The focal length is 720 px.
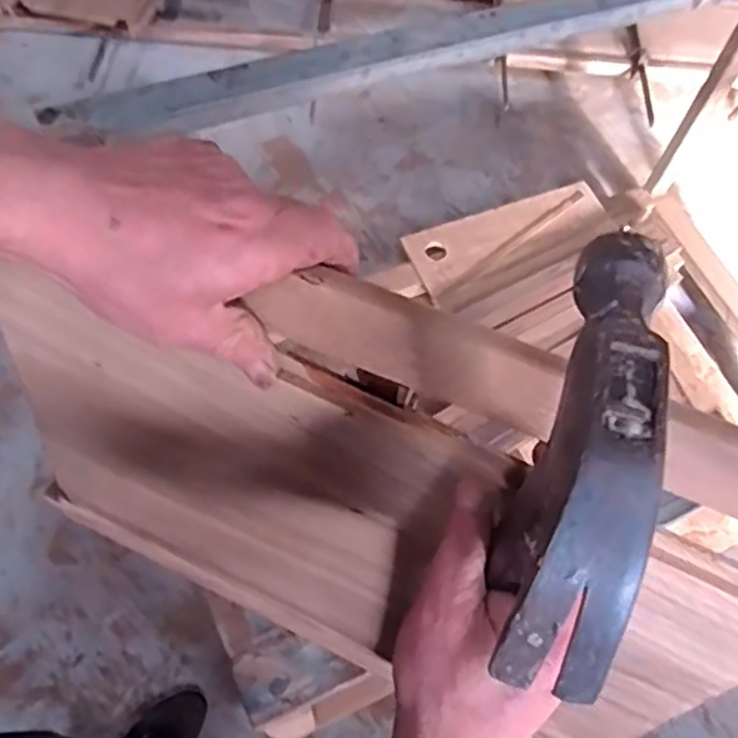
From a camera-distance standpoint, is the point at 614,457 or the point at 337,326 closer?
the point at 614,457

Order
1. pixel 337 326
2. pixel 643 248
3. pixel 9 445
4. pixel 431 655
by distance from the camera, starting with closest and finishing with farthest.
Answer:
pixel 643 248 < pixel 431 655 < pixel 337 326 < pixel 9 445

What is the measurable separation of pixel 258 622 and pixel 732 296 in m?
1.329

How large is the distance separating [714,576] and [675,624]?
0.149 feet

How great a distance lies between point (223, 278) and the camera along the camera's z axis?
295mm

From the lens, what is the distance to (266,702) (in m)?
0.560

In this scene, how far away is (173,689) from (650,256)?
46.69 inches

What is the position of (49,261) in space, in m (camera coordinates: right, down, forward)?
(-0.123, -0.041, 0.285)

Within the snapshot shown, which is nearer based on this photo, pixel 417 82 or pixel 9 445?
pixel 9 445

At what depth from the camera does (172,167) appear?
0.303 metres

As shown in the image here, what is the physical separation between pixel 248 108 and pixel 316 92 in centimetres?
8.8

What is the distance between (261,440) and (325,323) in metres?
0.104

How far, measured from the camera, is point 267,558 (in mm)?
502

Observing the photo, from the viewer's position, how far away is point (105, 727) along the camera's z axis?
1160mm

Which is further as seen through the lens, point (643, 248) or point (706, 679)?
point (706, 679)

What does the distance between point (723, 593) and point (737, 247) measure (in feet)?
5.344

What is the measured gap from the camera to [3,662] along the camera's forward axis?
118.7 centimetres

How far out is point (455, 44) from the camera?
3.072ft

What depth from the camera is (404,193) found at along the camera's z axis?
1.741m

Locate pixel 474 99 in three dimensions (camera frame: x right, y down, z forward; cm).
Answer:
(27.3, -69.3, 186.2)

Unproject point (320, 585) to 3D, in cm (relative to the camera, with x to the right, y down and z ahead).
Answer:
(-3.3, 15.0, 49.2)

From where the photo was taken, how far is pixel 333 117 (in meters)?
1.852

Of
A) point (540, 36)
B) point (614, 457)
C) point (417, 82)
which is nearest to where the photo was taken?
point (614, 457)
